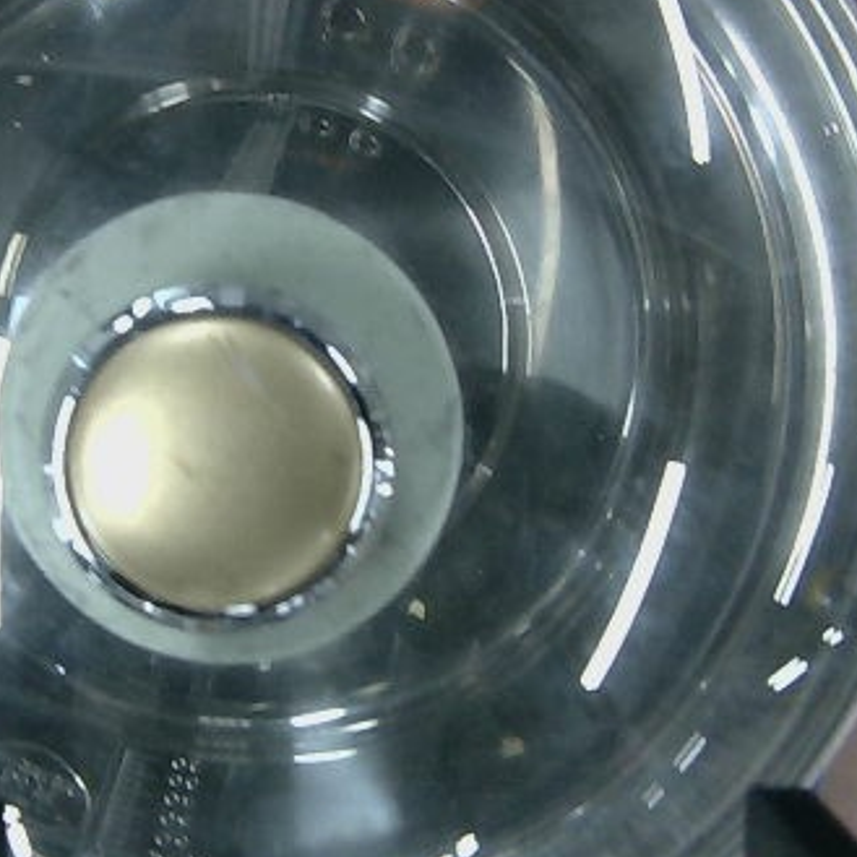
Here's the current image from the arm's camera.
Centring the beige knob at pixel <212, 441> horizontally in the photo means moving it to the right.
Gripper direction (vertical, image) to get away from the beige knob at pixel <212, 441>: down.
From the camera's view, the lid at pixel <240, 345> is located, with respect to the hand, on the left.
